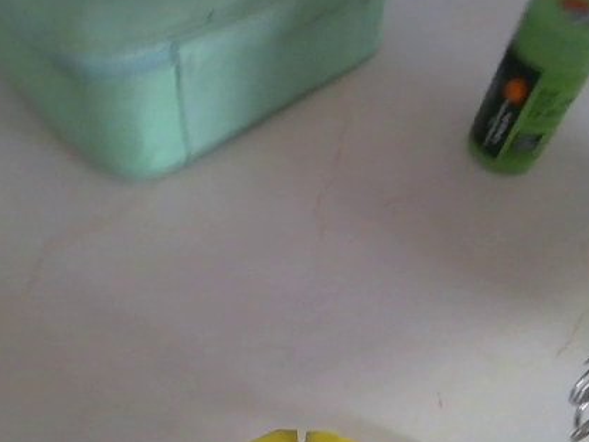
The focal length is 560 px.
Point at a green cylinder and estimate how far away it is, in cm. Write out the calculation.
Pixel: (568, 26)
Endpoints: (503, 58), (574, 99)
Size in the image = sqrt((574 - 503)**2 + (99 - 58)**2) = 82 px
True size ~ 4.7 cm
Distance from the camera = focal length * true size / size in the image = 560 * 4.7 / 82 = 32.1 cm
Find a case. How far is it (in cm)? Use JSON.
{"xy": [153, 33], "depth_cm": 28.5}
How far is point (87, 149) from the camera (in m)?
0.337
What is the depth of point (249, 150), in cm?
36.8
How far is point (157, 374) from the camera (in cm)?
27.9
